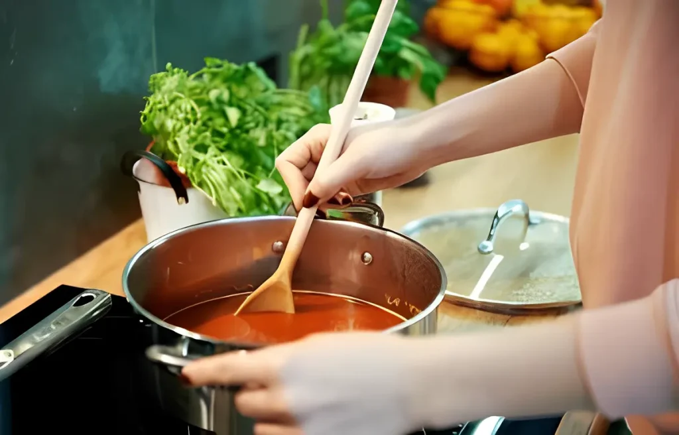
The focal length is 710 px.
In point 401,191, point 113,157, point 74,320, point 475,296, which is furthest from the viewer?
point 401,191

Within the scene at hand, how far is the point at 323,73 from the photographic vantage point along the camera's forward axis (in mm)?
1293

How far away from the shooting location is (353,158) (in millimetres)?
749

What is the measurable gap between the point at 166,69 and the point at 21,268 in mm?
389

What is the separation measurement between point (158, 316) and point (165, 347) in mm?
245

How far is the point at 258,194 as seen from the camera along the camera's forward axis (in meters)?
0.98

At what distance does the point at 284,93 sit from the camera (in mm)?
1109

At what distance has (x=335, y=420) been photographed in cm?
43

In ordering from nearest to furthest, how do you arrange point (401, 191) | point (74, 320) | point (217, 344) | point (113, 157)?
point (217, 344) → point (74, 320) → point (113, 157) → point (401, 191)

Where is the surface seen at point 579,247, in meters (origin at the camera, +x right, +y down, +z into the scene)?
(0.21, 0.03, 0.62)

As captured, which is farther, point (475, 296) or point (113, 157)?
point (113, 157)

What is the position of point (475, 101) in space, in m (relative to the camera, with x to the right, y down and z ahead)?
(0.14, -0.12, 0.74)

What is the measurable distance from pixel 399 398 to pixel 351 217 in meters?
0.50

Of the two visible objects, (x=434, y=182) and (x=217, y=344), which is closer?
(x=217, y=344)

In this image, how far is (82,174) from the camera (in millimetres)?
1007

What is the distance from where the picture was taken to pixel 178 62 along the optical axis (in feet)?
3.81

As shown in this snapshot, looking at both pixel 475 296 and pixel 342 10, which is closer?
pixel 475 296

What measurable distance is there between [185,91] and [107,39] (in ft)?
0.44

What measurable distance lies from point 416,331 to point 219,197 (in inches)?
18.6

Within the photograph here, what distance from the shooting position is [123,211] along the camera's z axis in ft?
3.66

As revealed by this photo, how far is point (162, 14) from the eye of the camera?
1108 millimetres

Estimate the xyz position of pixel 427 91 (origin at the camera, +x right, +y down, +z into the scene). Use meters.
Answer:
(0.17, -0.25, 1.41)

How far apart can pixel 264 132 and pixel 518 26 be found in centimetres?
72
